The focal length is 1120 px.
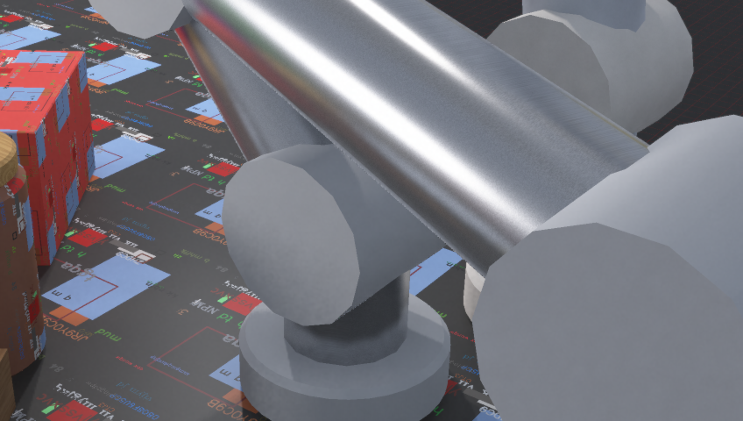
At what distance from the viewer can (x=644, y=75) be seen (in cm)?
64.4

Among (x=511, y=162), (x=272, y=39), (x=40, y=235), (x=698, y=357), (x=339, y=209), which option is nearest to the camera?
(x=698, y=357)

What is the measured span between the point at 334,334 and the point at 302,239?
7.0 centimetres

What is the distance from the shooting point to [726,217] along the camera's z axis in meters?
0.32

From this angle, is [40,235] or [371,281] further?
[40,235]

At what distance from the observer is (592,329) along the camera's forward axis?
0.33m

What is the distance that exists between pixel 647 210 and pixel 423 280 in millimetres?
475

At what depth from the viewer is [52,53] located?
2.895 feet

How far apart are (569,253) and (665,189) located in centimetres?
3.7

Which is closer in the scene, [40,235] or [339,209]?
[339,209]

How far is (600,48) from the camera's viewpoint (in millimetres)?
619

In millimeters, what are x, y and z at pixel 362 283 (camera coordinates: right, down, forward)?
(-5, 38, 579)

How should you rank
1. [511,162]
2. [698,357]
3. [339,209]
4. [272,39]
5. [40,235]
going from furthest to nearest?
1. [40,235]
2. [339,209]
3. [272,39]
4. [511,162]
5. [698,357]

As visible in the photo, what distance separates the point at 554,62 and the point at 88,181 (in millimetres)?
437

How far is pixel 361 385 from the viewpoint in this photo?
0.62 meters

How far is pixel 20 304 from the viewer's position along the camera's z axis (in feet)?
2.15

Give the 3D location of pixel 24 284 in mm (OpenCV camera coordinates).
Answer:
(-203, 43, 656)

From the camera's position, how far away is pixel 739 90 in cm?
293.3

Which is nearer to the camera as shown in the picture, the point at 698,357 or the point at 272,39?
the point at 698,357

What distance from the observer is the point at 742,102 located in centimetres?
286.1

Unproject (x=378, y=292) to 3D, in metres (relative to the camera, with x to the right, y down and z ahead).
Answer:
(0.004, 0.045, 0.620)

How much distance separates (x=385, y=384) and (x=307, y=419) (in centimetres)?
4.7

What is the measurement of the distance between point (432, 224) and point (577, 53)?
0.776 feet
